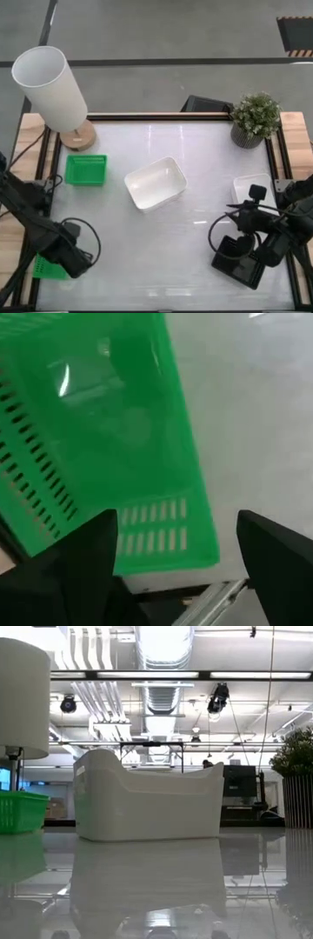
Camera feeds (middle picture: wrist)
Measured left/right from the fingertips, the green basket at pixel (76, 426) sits 6.6 cm to the left.
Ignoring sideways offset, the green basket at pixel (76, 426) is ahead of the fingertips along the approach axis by 10.9 cm.
